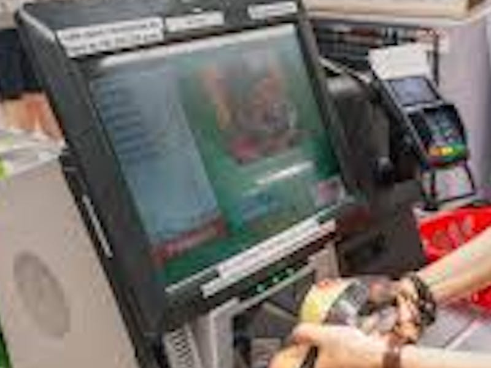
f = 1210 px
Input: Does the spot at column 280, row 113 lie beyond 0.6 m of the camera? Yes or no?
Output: yes
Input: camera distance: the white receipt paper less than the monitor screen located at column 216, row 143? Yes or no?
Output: no
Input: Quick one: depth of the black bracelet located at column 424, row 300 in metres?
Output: 1.44
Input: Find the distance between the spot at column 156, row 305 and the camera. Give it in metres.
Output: 1.29
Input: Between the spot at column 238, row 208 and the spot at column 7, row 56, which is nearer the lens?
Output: spot at column 238, row 208
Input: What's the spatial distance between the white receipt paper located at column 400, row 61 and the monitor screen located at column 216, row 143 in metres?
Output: 0.34
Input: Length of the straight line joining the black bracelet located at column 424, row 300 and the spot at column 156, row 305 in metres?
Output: 0.33
